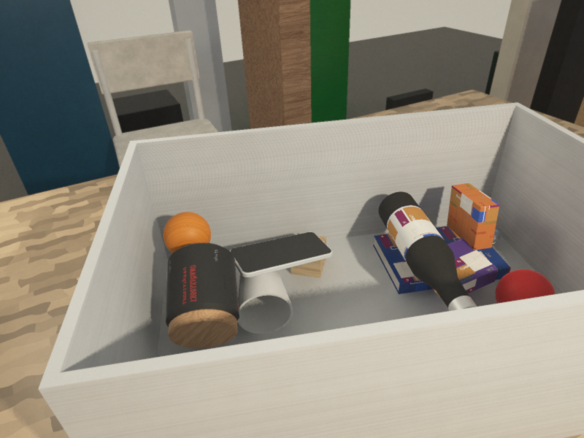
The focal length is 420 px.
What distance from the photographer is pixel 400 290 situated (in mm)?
627

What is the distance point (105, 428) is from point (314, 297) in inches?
14.45

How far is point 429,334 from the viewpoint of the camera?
0.311 meters

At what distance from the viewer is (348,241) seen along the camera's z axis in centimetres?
74.0

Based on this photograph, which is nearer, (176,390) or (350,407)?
(176,390)

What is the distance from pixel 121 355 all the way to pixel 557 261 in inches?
23.38

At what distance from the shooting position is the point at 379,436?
0.383 meters

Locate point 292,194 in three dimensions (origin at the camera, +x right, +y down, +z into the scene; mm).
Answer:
(1, -40, 683)

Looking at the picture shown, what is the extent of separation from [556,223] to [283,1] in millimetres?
1008

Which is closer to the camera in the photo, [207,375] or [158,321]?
[207,375]

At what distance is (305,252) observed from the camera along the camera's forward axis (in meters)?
0.616

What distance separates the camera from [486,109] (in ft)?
2.145

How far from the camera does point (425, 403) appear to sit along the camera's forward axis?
364 mm

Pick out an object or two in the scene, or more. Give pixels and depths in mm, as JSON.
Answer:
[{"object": "box", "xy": [472, 215], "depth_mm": 610}, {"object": "cup", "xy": [263, 307], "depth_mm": 608}, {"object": "phone", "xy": [279, 254], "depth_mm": 608}, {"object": "bottle", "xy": [423, 249], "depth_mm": 555}]

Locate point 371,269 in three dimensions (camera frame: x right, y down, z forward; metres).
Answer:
(0.129, 0.082, 0.678)

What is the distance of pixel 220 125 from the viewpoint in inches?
96.63

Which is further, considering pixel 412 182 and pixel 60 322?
pixel 412 182

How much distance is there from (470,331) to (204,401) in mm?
206
